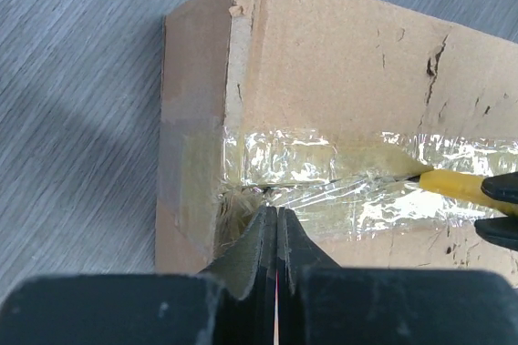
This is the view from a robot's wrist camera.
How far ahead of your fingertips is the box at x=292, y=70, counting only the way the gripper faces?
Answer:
Roughly 0.034 meters
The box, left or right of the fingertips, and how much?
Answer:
0.008 meters right
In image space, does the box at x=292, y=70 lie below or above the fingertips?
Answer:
Above
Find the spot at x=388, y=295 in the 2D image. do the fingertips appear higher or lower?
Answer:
Higher
